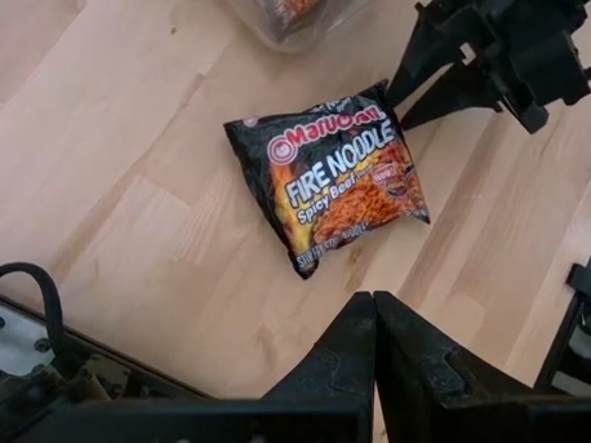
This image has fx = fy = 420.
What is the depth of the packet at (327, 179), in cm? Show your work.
Actual size ≈ 13.1 cm
Edge pixels: (258, 203), (409, 151)
Size in the image = sqrt((409 - 258)^2 + (203 - 151)^2) = 160 px
Distance from the camera = focal length * actual size / size in the image = 420 * 13.1 / 160 = 34.4 cm
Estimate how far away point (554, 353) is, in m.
0.434
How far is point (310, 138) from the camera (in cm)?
32.1
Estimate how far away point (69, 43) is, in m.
0.294
